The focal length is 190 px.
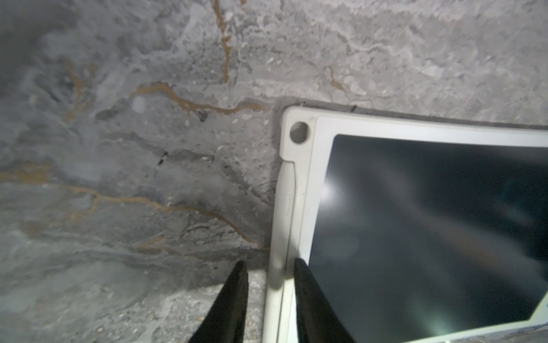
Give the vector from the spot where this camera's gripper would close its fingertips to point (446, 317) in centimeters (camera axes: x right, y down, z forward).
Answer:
(11.0, 4.0, 2.5)

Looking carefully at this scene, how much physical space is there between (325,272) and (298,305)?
0.02 metres

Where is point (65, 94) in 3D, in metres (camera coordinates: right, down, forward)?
(-0.061, -0.019, 0.057)

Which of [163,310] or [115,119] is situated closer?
[115,119]

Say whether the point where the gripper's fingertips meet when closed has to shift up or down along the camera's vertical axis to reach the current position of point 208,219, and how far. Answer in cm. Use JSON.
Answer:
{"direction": "up", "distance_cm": 3.0}

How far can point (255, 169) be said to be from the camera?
0.07 m

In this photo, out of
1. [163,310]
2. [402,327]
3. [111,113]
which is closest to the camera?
[111,113]

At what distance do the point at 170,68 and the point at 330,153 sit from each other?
0.06 meters

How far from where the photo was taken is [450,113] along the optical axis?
85mm

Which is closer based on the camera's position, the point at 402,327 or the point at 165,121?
the point at 165,121

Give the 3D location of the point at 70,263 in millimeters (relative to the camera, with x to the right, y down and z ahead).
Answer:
(-74, 35, 71)

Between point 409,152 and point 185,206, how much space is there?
0.09 m

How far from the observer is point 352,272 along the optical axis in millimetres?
94

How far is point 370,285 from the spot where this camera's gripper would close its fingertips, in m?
0.05

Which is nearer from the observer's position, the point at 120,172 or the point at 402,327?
the point at 120,172

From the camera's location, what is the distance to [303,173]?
7.4 centimetres

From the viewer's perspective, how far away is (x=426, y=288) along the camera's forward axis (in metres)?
0.11

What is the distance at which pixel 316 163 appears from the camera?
7.4cm

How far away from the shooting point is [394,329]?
0.12m

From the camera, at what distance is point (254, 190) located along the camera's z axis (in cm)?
7.7

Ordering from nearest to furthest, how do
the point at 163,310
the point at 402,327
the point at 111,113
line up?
the point at 111,113
the point at 163,310
the point at 402,327

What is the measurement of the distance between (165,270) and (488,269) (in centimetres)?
17.4

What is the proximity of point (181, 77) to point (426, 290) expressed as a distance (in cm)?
15.6

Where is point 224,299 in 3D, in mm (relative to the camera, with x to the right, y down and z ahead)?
(-17, 46, 69)

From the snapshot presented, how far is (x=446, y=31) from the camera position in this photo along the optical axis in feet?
0.24

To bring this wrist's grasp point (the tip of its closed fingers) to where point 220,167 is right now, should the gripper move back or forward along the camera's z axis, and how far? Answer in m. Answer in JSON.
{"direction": "back", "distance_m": 0.024}
